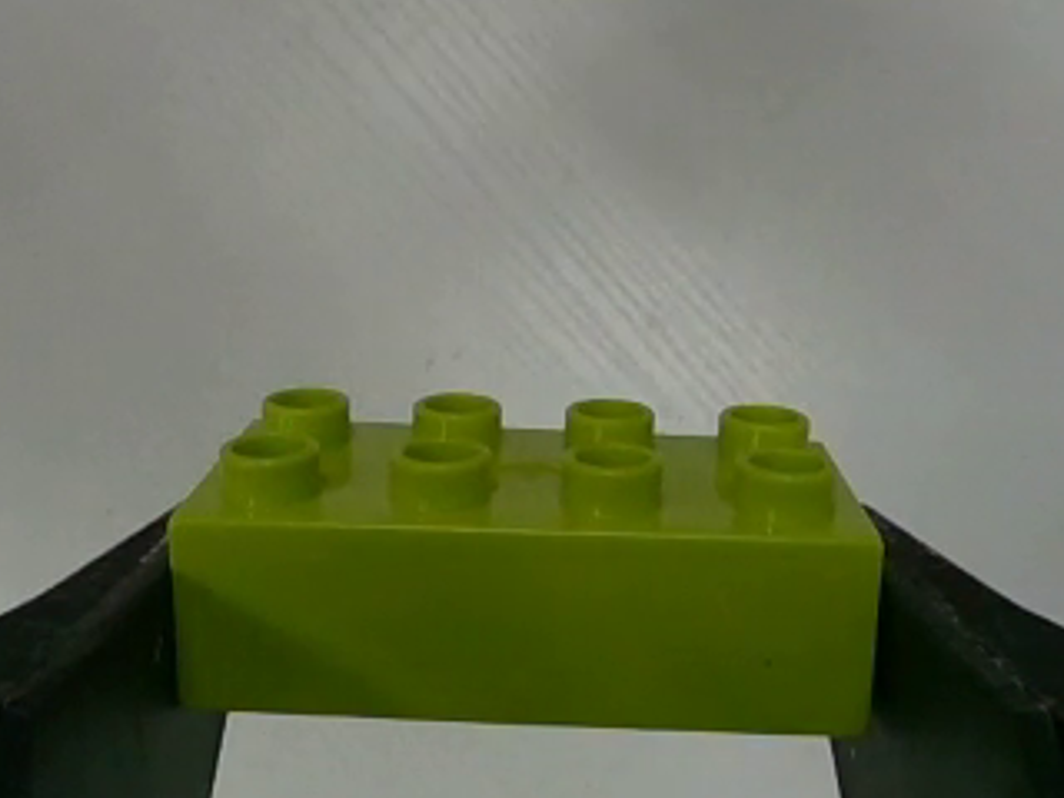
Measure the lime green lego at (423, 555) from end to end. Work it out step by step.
Actual size ≈ 6.4 cm
Endpoints: (170, 544), (878, 575)
Apparent size = √((878 - 170)² + (575 - 544)²) = 709 px
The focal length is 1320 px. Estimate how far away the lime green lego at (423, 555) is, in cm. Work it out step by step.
Depth = focal length · actual size / apparent size = 1320 · 6.4 / 709 = 11.9 cm
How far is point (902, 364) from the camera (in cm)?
34.4
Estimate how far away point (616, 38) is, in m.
0.37
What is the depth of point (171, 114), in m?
0.37
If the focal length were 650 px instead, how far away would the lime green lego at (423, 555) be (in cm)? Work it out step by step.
Depth = focal length · actual size / apparent size = 650 · 6.4 / 709 = 5.9 cm
